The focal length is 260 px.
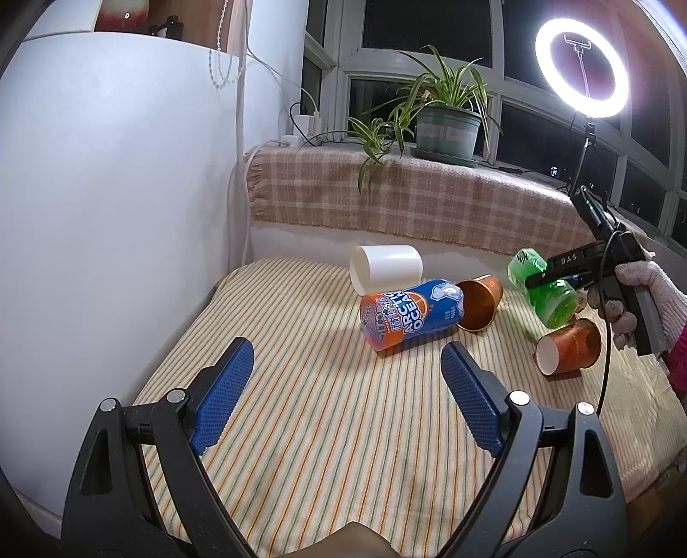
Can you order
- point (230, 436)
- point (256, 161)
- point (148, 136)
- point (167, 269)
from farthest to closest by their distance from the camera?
1. point (256, 161)
2. point (167, 269)
3. point (148, 136)
4. point (230, 436)

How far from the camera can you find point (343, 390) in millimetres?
244

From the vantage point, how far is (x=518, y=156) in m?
0.936

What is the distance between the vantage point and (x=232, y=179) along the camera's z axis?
16.84 inches

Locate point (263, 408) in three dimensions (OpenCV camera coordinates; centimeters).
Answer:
(-7.7, 13.0, 21.9)

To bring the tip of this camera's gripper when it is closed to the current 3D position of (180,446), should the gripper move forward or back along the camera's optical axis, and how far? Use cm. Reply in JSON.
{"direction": "back", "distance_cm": 8.1}

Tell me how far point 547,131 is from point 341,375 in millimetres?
1361

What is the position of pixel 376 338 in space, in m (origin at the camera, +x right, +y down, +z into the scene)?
(0.035, 0.072, 0.280)

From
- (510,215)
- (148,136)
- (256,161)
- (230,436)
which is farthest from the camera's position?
(256,161)

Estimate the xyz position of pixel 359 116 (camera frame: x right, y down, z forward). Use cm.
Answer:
(6.3, -68.6, 102.8)

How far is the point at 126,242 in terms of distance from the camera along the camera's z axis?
0.226 m

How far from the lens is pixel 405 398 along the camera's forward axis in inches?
9.40

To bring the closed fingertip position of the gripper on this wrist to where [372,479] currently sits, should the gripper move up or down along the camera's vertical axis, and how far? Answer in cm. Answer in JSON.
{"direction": "down", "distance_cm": 13.2}

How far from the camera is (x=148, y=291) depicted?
10.69 inches

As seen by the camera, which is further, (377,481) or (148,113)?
(148,113)

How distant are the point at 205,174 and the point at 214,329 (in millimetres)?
235

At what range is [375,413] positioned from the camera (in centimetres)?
22.2

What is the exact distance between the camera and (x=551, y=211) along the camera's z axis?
35.8 centimetres

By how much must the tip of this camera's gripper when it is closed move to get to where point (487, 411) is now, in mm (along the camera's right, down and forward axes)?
(46, 11, -63)

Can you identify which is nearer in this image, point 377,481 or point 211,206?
point 377,481

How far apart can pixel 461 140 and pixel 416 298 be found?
34.9 cm

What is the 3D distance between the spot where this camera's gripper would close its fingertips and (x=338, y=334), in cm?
19.2

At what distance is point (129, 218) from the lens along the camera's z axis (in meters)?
0.225

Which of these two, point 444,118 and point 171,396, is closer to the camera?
point 171,396

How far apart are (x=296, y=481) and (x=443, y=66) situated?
2.164 feet

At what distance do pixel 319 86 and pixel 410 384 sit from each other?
111.8 centimetres

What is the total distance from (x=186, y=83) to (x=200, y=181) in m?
0.157
